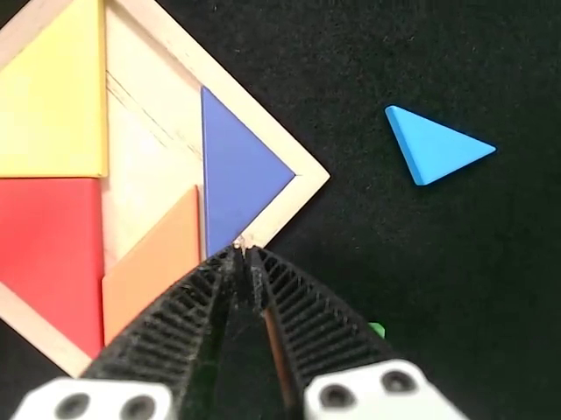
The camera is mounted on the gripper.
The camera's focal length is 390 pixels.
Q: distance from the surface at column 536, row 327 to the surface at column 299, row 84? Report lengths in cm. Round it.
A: Close to 14 centimeters.
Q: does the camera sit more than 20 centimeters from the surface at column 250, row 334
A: no
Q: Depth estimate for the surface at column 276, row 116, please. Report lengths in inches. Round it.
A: I'd say 6 inches.
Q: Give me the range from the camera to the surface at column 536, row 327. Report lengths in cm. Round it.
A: It's 17 centimeters away.
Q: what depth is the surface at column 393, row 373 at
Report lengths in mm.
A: The surface at column 393, row 373 sits about 80 millimeters away.
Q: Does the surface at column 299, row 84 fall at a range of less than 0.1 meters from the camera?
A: no
